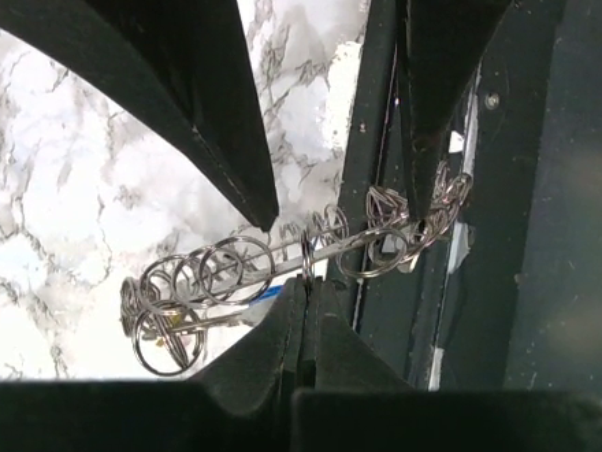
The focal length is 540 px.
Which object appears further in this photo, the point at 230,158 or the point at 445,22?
the point at 230,158

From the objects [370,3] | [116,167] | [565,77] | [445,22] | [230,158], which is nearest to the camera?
[445,22]

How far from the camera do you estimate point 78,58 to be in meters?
0.086

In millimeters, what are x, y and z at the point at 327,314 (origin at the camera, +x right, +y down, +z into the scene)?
(6, 19, 116)

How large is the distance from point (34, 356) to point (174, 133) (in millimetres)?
306

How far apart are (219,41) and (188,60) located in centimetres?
1.9

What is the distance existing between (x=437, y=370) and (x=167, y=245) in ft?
0.717

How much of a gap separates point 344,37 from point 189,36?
0.975ft

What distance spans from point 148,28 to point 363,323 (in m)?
0.331

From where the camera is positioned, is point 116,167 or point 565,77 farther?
point 565,77

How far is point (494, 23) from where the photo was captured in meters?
0.078

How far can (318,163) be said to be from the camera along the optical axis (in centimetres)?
38.0

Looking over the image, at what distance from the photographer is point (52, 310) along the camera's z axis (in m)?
0.356

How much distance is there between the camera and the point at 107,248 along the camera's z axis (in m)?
0.360

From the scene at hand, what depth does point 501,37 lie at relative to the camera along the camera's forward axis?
395mm

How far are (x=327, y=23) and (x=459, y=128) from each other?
4.84 inches

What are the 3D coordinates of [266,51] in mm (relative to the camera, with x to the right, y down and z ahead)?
(-24, -120, 370)

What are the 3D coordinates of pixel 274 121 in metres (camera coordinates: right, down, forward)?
(-0.018, -0.073, 0.374)

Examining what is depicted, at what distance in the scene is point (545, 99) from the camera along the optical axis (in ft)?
1.326

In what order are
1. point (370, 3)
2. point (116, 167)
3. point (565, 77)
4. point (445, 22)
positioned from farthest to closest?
point (565, 77) → point (370, 3) → point (116, 167) → point (445, 22)

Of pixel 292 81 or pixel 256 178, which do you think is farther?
pixel 292 81

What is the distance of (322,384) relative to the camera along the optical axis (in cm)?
8.0

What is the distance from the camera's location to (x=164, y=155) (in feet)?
1.189
